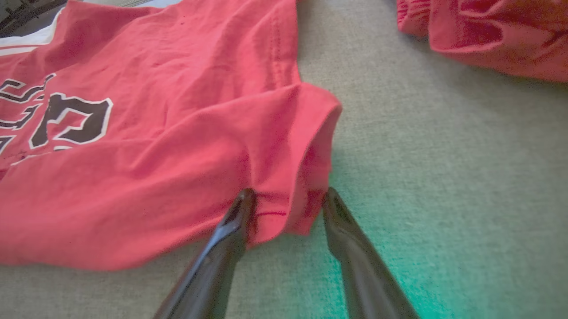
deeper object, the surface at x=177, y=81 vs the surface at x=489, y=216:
the surface at x=177, y=81
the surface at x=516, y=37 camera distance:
9 cm
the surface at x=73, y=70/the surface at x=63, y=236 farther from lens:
the surface at x=73, y=70
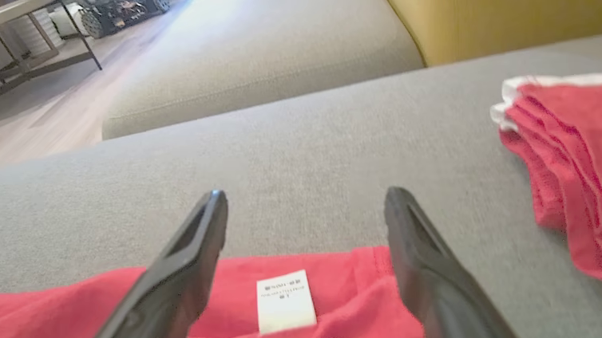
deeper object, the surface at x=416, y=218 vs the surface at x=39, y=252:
the surface at x=39, y=252
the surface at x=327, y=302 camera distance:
19 cm
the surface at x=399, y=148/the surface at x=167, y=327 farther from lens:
the surface at x=399, y=148
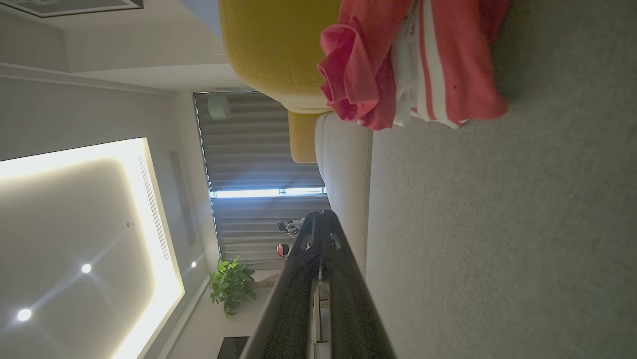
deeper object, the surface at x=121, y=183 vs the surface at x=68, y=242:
the surface at x=121, y=183
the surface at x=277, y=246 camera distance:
435 cm
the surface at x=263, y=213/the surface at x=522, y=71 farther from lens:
the surface at x=263, y=213
